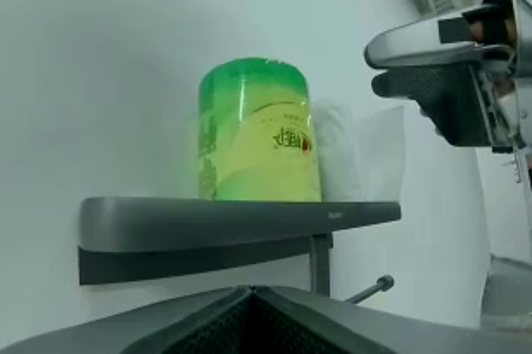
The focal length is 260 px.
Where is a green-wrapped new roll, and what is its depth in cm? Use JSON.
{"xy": [258, 152], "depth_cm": 15.6}
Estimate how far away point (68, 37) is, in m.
0.167
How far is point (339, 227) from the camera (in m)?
0.169
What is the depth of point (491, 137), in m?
0.177
